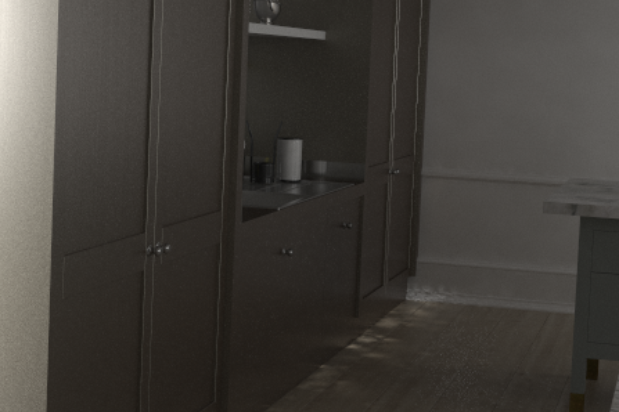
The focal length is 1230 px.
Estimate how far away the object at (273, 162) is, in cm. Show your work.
Edges: (279, 122), (279, 181)
Physical size ≈ 22.2 cm
Size in pixels = 181 - 122 = 59 px
Distance from the camera = focal length * physical size / size in pixels = 1230 * 22.2 / 59 = 462.8 cm
